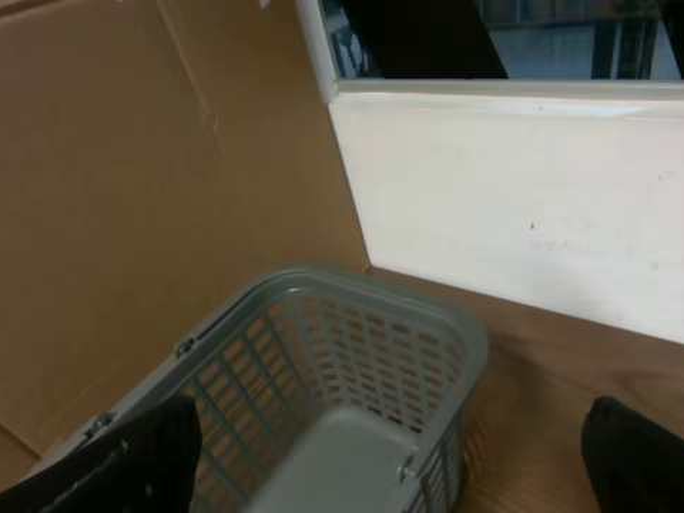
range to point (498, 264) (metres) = 0.79
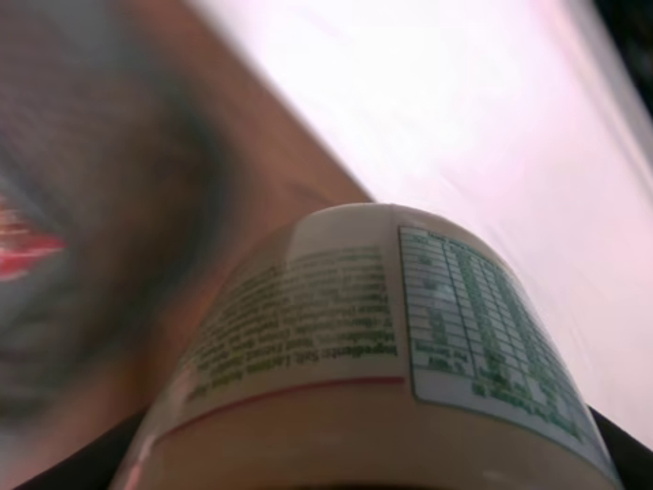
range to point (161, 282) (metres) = 0.50
